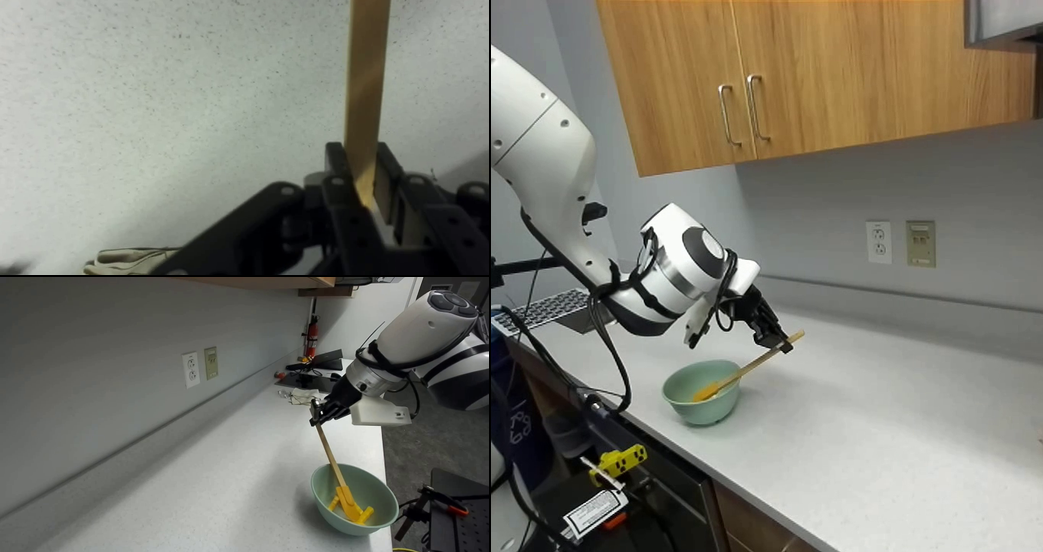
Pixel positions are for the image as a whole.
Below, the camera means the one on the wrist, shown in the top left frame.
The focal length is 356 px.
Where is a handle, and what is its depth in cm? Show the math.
Position in the image: (368, 52)
Edge pixels: (347, 76), (383, 77)
Size in pixels = √((383 - 347)² + (77 - 76)²) = 36 px
Actual size ≈ 1.4 cm
Depth = focal length · actual size / size in pixels = 356 · 1.4 / 36 = 13.8 cm
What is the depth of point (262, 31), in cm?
28.3
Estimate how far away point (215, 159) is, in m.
0.398
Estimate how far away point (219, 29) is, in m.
0.274
